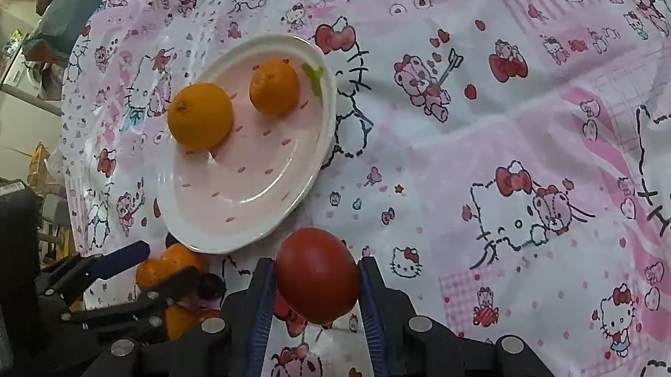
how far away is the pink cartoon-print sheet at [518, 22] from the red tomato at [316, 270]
Roughly 215 millimeters.
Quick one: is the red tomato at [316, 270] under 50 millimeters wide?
Yes.
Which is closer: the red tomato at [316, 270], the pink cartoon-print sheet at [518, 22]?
The red tomato.
